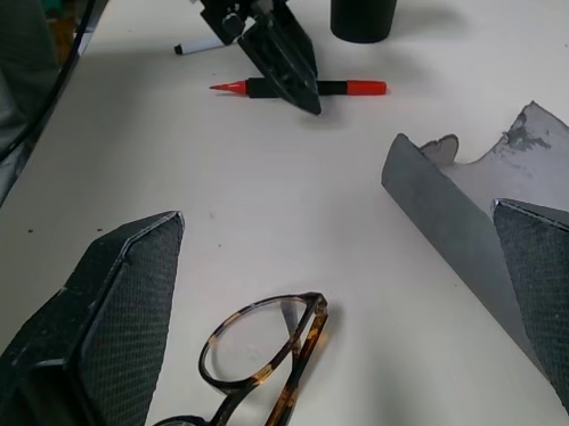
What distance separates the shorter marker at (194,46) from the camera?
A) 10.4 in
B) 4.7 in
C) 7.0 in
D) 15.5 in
D
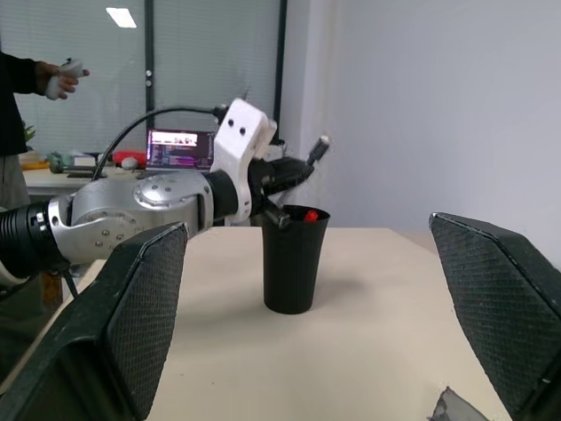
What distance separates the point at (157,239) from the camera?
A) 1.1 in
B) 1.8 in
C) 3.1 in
C
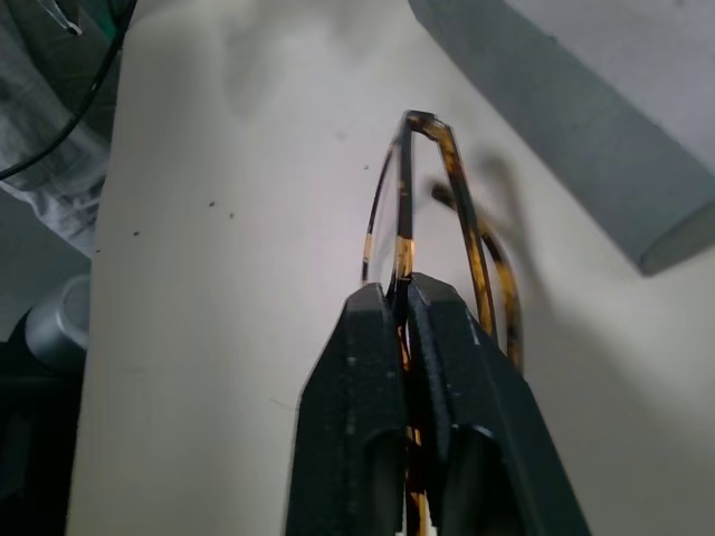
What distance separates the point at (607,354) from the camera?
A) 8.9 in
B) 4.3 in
B
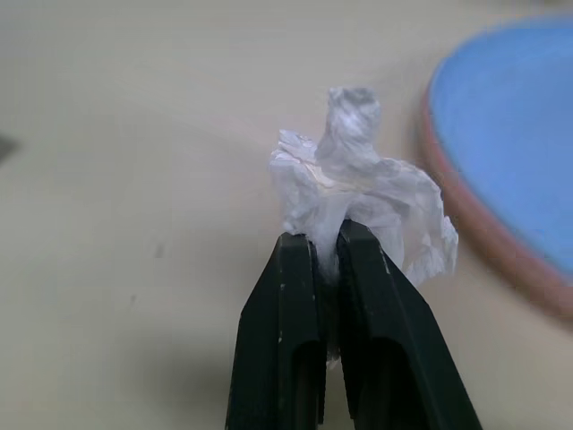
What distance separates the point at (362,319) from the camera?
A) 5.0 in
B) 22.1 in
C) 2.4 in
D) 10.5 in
C
